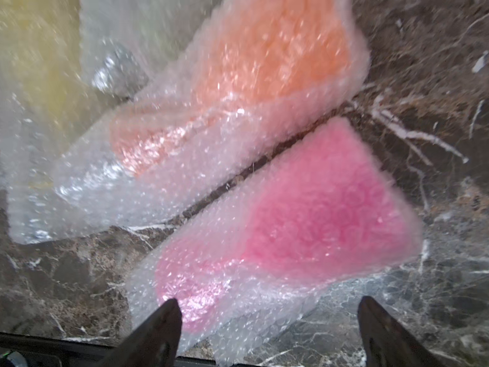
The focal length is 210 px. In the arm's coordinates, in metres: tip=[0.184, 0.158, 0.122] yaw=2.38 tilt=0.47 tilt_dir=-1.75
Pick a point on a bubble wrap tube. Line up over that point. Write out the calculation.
Bubble wrap tube: pixel (227, 261)
Where the gripper would land: (302, 235)
Error right in the picture ≈ -0.040 m
Error up in the picture ≈ 0.002 m
Picture right, in the arm's axes = (cos(yaw), sin(yaw)) = (cos(2.38), sin(2.38)) = (-0.724, 0.690)
Picture up, in the arm's axes = (-sin(yaw), cos(yaw)) = (-0.690, -0.724)
Move = error right * picture right + error up * picture up = -0.040 * (-0.724, 0.690) + 0.002 * (-0.690, -0.724) = (0.028, -0.029) m
New position = tip + move = (0.184, 0.158) + (0.028, -0.029) = (0.212, 0.129) m
Distance to move = sqrt(0.028^2 + (-0.029)^2) = 0.040 m
Lined up to begin with (within 0.02 m)? 0.040 >= 0.02, so no
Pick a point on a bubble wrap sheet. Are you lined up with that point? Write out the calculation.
Bubble wrap sheet: pixel (23, 34)
Where the gripper would land: (302, 235)
Error right in the picture ≈ -0.213 m
Error up in the picture ≈ 0.159 m
Picture right, in the arm's axes = (cos(yaw), sin(yaw)) = (cos(2.38), sin(2.38)) = (-0.724, 0.690)
Picture up, in the arm's axes = (-sin(yaw), cos(yaw)) = (-0.690, -0.724)
Move = error right * picture right + error up * picture up = -0.213 * (-0.724, 0.690) + 0.159 * (-0.690, -0.724) = (0.045, -0.262) m
New position = tip + move = (0.184, 0.158) + (0.045, -0.262) = (0.229, -0.104) m
Distance to move = sqrt(0.045^2 + (-0.262)^2) = 0.266 m
Lined up (within 0.02 m)? 0.266 >= 0.02, so no
